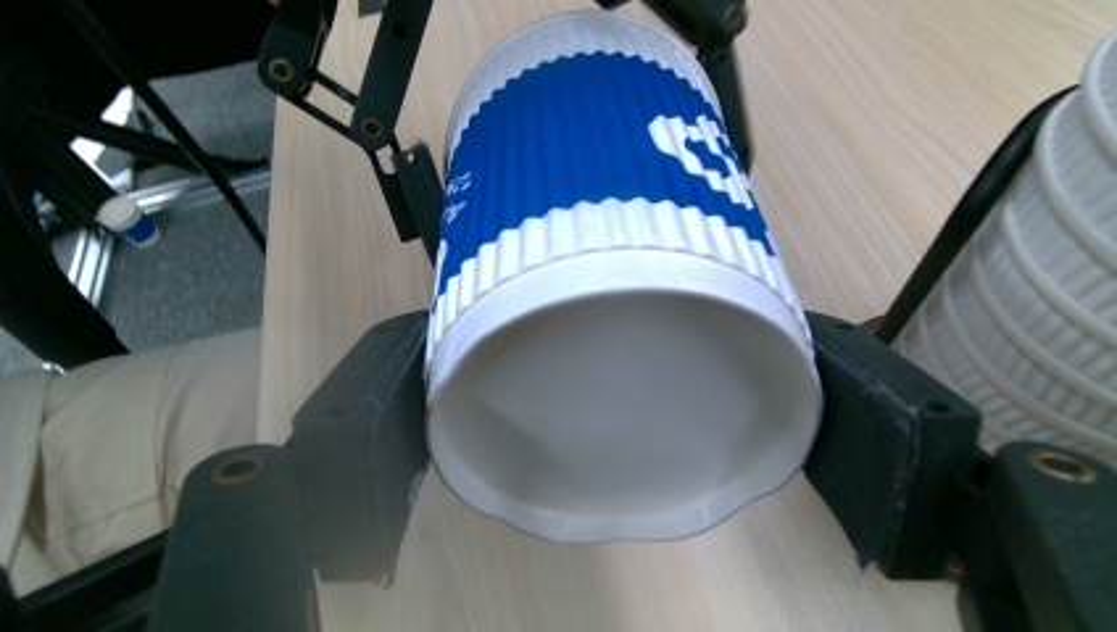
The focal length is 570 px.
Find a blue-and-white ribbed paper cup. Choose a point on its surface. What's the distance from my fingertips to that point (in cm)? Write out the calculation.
Where the fingertips would meet: at (602, 348), depth ≈ 11.2 cm
Blue-and-white ribbed paper cup: at (625, 396), depth ≈ 7.8 cm
Forward = object depth − fingertip depth = 7.8 − 11.2 = -3.4 cm
Right of the fingertips ≈ 0.0 cm
Down from the fingertips ≈ 0.5 cm
Total distance = √(forward² + right² + down²) = √((-3.4)² + 0.0² + 0.5²) = 3.4 cm
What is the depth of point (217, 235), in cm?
120.9
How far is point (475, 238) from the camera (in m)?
0.081
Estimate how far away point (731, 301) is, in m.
0.067
